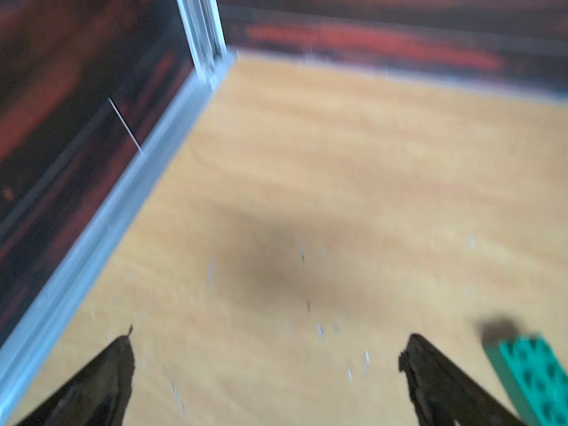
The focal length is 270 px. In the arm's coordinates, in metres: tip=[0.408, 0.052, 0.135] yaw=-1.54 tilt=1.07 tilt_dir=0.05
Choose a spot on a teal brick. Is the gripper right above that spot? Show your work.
Teal brick: pixel (551, 406)
Going straight down, the gripper lands at: (270, 371)
Gap right in the image: about 0.174 m
Gap up in the image: about -0.020 m
Image right, in the arm's axes = (cos(yaw), sin(yaw)) = (cos(-1.54), sin(-1.54)) = (0.031, -1.000)
Image up, in the arm's axes = (-sin(yaw), cos(yaw)) = (1.000, 0.031)
Move = gap right * image right + gap up * image up = 0.174 * (0.031, -1.000) + (-0.020) * (1.000, 0.031) = (-0.015, -0.175) m
Goal = tip + move = (0.408, 0.052) + (-0.015, -0.175) = (0.393, -0.123) m
Length of the move = sqrt((-0.015)^2 + (-0.175)^2) = 0.176 m
Lined up (within 0.02 m)? 0.176 >= 0.02, so no
